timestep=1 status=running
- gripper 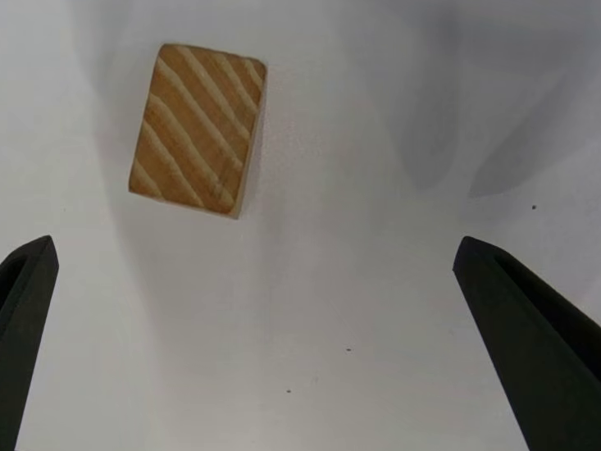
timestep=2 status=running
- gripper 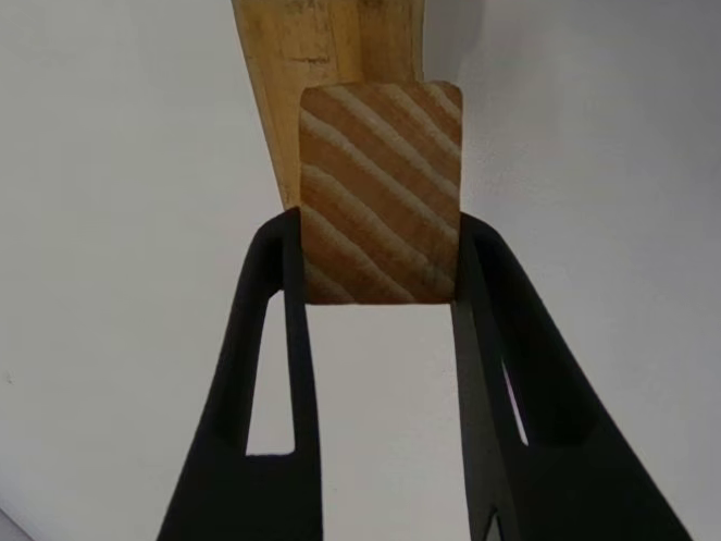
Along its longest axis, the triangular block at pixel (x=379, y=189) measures 34 mm.
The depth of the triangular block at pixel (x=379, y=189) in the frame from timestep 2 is 107 mm.
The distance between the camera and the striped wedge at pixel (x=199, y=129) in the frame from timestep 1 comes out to 120 mm.
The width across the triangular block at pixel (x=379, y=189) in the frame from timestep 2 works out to 24 mm.
